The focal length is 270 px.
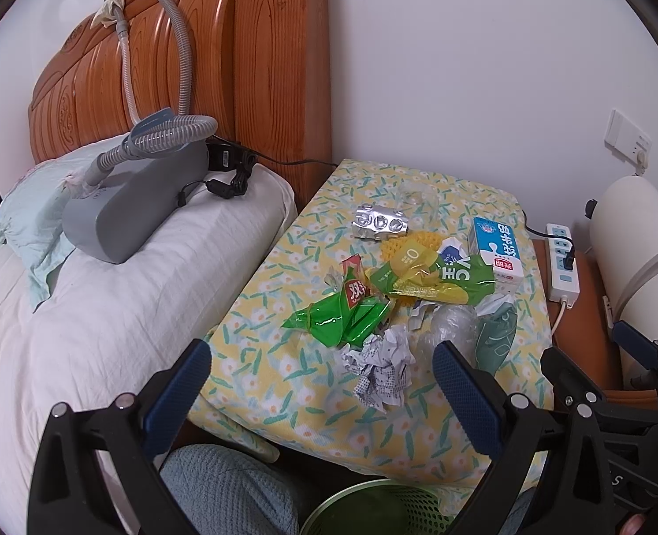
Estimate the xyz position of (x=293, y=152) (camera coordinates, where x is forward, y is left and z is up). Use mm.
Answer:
(434, 60, 197)

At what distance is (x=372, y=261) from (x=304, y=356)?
0.153 metres

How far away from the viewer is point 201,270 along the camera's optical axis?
0.292m

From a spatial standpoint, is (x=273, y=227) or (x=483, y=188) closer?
(x=273, y=227)

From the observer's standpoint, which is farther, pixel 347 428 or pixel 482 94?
pixel 482 94

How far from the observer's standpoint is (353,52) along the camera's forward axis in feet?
1.338

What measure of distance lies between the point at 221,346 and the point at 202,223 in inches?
6.52

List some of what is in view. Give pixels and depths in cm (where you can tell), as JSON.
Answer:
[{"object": "green wrappers", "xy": [343, 315], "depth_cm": 22.4}, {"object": "flowered bench", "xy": [282, 381], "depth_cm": 23.7}, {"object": "green mesh bin", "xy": [370, 518]}, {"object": "crumpled paper", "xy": [379, 372], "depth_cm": 20.7}]

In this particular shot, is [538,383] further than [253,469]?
No

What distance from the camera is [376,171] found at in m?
0.507

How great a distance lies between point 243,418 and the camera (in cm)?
22.9

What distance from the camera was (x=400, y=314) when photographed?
0.947ft

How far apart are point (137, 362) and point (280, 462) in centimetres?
27.0

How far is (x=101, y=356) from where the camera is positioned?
0.189 m

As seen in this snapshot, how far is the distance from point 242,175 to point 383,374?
0.324m

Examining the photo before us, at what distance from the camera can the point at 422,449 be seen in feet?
0.616

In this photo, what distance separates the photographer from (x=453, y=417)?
0.674ft

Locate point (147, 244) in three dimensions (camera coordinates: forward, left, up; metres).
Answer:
(0.307, 0.245, 0.033)
